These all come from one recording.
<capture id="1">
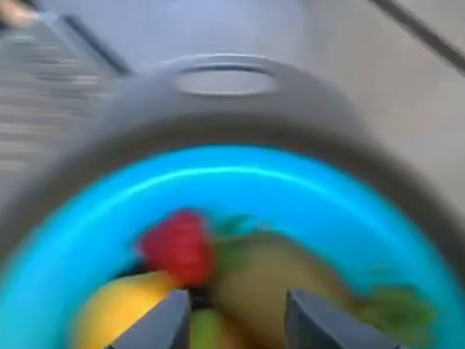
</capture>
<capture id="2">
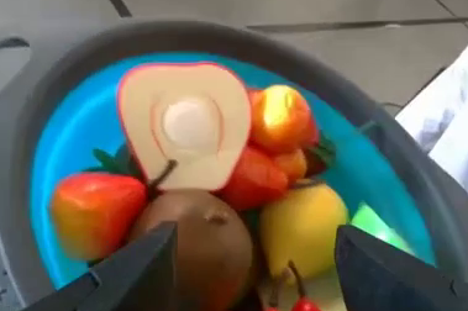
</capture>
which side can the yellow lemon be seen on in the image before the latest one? Left
